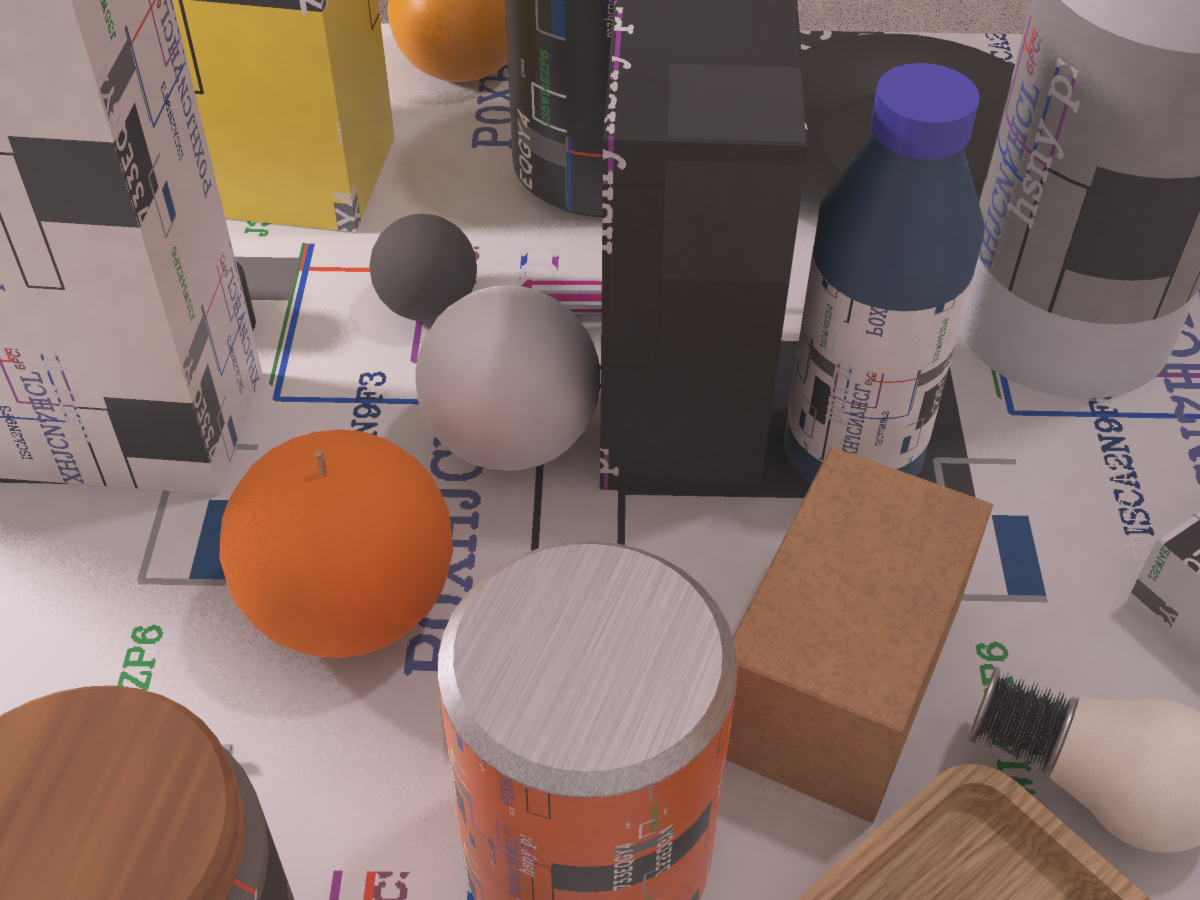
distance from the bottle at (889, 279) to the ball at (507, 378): 13.1 centimeters
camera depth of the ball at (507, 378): 48.7 centimeters
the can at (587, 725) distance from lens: 33.9 centimeters
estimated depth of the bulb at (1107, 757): 41.8 centimeters
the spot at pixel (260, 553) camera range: 43.7 centimeters
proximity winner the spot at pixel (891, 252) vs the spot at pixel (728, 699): the spot at pixel (728, 699)
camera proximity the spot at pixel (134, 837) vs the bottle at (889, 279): the spot at pixel (134, 837)
